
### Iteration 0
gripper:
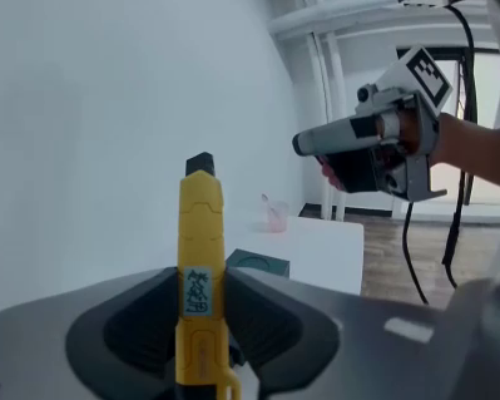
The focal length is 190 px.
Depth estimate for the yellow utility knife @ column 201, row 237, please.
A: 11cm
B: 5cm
A

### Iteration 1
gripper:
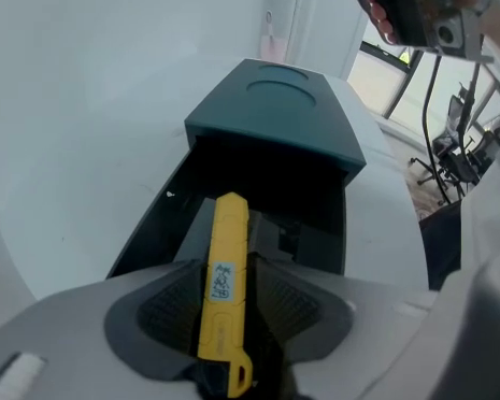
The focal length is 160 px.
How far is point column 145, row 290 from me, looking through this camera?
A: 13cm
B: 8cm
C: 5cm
C
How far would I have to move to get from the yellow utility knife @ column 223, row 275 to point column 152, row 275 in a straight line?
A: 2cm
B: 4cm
B
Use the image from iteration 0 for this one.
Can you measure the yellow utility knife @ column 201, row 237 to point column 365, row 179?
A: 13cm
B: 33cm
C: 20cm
C
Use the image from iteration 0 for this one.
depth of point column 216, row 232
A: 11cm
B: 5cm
A
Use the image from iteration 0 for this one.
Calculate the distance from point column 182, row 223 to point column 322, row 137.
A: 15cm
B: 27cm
A
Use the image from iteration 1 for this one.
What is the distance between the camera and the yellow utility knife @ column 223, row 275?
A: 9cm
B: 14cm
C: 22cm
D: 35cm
A
